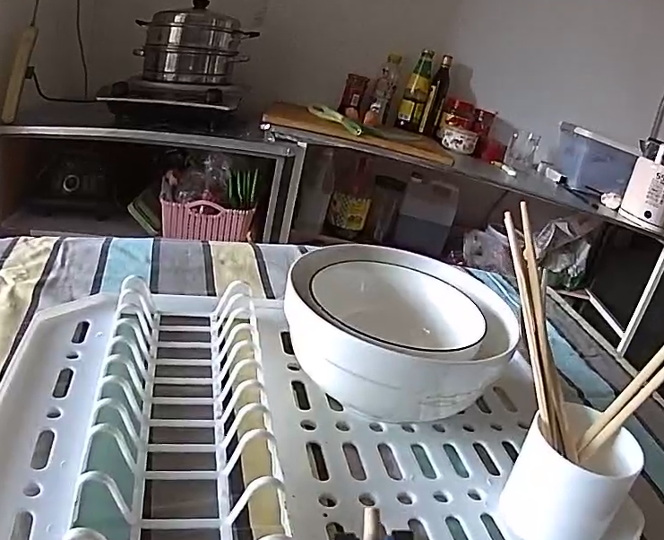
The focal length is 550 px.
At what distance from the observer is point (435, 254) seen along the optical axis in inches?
64.64

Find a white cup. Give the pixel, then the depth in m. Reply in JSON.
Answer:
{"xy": [569, 483], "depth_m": 0.243}

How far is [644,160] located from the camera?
1.279m

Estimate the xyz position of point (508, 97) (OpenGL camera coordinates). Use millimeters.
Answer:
(524, 556, -1595)

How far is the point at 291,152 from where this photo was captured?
1190mm

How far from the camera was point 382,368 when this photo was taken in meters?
0.295

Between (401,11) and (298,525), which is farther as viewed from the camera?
(401,11)

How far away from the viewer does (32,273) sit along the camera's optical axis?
0.454 meters

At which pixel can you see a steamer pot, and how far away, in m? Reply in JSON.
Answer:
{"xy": [193, 50], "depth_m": 1.241}

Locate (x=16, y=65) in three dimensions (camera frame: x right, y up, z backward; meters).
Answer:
(-0.721, 0.520, -1.075)

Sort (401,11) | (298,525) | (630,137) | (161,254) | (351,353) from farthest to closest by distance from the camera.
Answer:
(630,137) → (401,11) → (161,254) → (351,353) → (298,525)

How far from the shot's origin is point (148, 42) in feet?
4.078

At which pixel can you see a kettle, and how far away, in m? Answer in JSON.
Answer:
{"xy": [662, 184], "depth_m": 1.244}

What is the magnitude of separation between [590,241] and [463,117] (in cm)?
55.9

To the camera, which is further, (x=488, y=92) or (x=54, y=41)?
(x=488, y=92)

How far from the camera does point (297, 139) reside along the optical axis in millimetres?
1214

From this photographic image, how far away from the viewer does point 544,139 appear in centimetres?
163.6

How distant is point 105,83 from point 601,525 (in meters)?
1.695

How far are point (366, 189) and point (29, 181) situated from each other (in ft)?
3.075

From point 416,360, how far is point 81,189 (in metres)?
1.247
